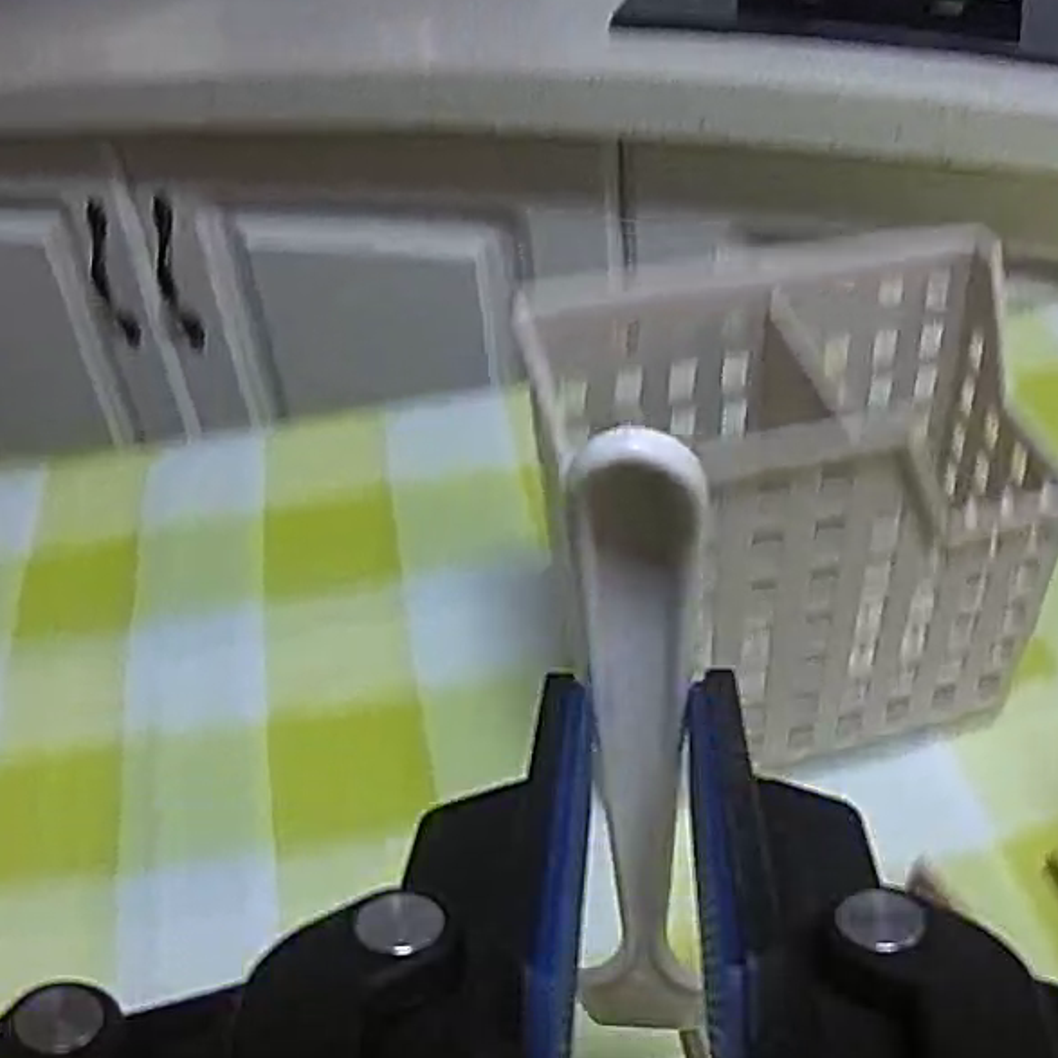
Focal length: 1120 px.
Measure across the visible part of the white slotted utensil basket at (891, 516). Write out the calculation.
Real span ~ 15.9 cm
Edges: (769, 254), (849, 749)
Span in pixels = sqrt((849 - 769)**2 + (749 - 254)**2) = 501 px
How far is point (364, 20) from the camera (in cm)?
71.6
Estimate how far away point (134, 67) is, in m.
0.69
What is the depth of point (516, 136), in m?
0.67
